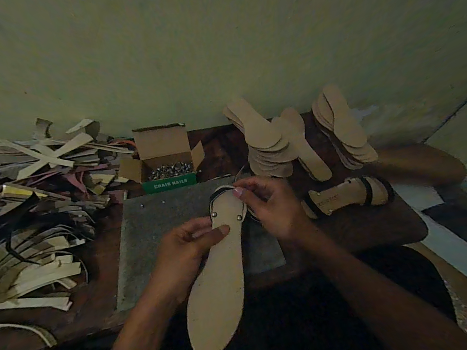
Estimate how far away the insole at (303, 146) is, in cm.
56.7
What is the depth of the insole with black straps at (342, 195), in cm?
45.1
